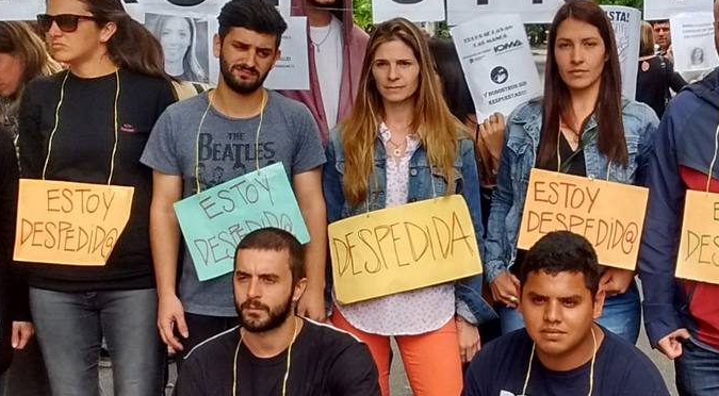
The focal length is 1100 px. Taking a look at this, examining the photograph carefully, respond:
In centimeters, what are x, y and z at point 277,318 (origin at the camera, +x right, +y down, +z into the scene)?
(-23, 34, 318)

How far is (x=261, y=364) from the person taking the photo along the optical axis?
3.27 metres

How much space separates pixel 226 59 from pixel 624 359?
1583 millimetres

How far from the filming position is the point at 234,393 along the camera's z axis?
326 centimetres

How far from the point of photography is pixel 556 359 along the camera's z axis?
9.96 feet

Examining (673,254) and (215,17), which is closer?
(673,254)

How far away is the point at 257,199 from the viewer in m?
3.62

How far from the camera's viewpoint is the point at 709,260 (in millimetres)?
3234

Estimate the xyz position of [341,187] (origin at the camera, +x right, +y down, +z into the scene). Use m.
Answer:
(-0.06, -0.03, 3.80)

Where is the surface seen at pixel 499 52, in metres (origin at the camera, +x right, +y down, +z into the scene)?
(0.54, -0.56, 4.19)

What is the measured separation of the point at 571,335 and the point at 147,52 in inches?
72.0

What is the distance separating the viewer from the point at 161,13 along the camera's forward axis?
14.2 ft

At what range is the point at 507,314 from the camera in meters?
3.68

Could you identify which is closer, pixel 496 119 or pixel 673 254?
pixel 673 254

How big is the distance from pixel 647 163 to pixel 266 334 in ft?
4.38

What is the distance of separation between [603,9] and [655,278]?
1.09m

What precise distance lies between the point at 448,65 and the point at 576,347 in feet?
5.59

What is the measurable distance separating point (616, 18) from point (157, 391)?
2.36 m

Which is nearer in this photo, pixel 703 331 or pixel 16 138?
pixel 703 331

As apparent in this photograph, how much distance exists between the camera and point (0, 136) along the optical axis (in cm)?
381

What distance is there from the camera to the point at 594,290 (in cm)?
300
